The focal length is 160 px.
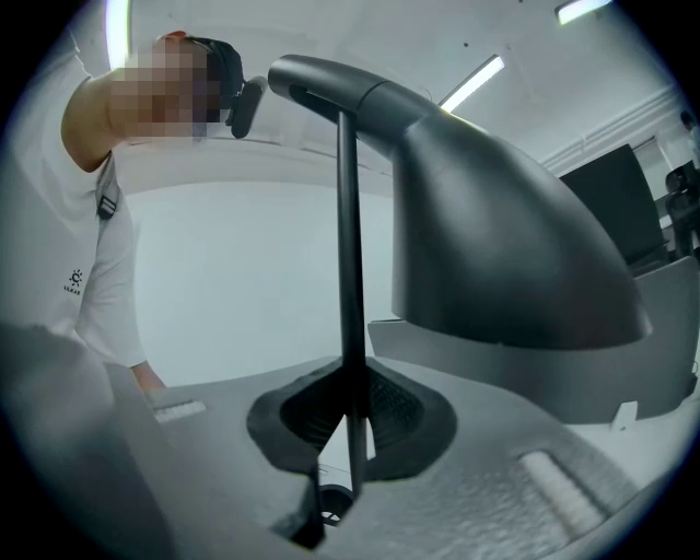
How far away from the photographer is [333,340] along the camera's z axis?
1.431 m

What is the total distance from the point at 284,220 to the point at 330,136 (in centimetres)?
190.3

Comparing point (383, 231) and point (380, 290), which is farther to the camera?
point (383, 231)

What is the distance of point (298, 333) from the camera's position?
1.314 m

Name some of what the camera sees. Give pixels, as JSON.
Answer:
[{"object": "big dark shade", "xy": [493, 218]}]

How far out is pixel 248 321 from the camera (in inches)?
45.75

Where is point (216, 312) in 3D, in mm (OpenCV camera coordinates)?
(-1050, 271, 1059)

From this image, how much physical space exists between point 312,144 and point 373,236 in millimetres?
1911

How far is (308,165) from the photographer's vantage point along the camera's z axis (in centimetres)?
211.1

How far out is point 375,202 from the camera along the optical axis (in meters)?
2.392

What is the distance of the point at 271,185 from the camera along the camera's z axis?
160.2 cm

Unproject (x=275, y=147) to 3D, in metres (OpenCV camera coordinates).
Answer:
(-1.124, -1.923, 1.935)

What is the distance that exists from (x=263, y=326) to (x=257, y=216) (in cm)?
103.5

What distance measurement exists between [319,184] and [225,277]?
5.537 feet

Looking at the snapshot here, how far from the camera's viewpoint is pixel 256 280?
1272 mm

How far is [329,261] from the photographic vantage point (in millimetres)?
1646

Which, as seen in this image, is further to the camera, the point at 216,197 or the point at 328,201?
the point at 328,201

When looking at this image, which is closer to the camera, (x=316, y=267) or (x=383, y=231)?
(x=316, y=267)
